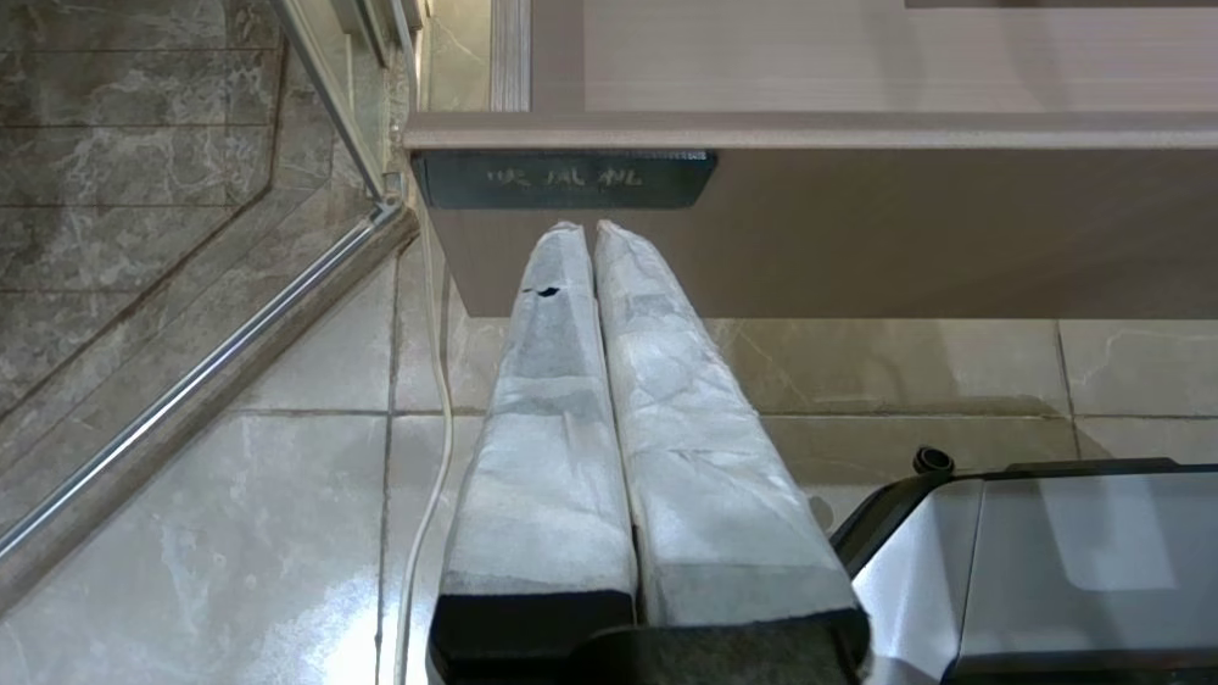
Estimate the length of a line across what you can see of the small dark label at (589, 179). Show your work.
Physical size ≈ 9.4 cm
Endpoints: (419, 179), (709, 179)
Size in pixels = 709 − 419 = 290 px
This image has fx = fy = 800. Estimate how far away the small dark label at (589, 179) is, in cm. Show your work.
Distance = focal length × physical size / size in pixels = 800 × 9.4 / 290 = 25.9 cm
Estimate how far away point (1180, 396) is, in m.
0.659
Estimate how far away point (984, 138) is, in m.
0.240
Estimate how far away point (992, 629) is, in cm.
39.5
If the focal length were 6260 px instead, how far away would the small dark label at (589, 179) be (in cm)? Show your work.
Distance = focal length × physical size / size in pixels = 6260 × 9.4 / 290 = 202.9 cm
